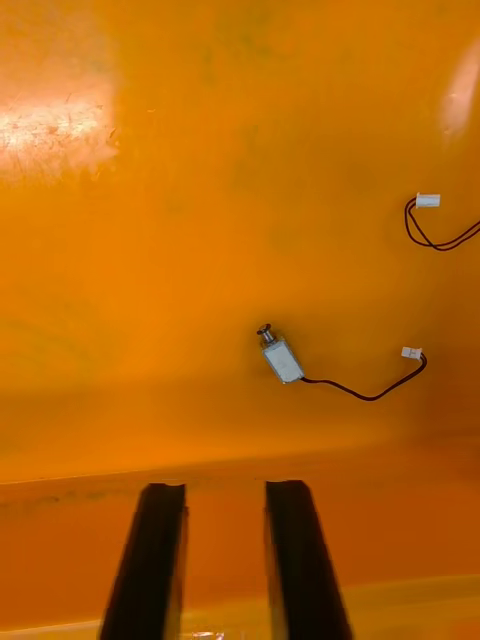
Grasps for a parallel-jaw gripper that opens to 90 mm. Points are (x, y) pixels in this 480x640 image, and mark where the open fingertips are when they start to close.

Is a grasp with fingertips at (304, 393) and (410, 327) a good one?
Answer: No

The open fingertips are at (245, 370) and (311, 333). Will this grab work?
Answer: Yes

